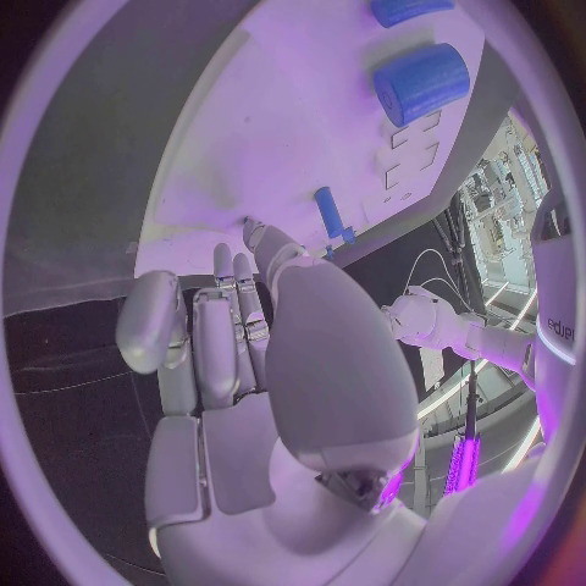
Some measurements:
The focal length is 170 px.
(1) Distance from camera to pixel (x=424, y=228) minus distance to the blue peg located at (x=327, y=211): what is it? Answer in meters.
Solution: Pixel (x=424, y=228) sits deeper in the scene than the blue peg located at (x=327, y=211), by 0.443 m.
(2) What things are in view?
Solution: robot hands, blue cylinders, a white board with cutouts
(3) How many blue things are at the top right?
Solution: There are two blue things at the top right.
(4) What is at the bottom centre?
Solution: a pale robotic hand
